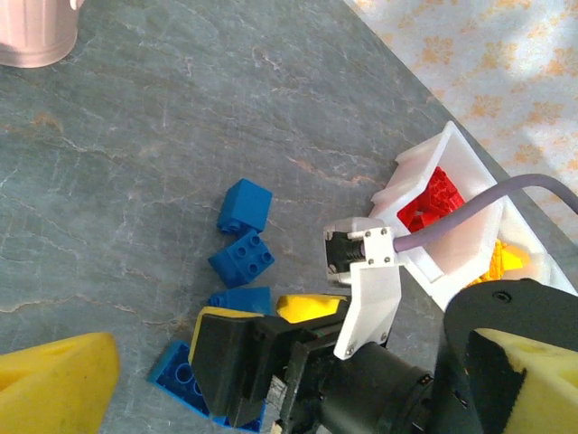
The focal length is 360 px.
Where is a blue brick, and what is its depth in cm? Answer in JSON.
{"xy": [241, 261], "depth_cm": 27.5}
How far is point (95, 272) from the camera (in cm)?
25.1
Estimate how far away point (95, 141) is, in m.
0.28
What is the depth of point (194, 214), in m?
0.30
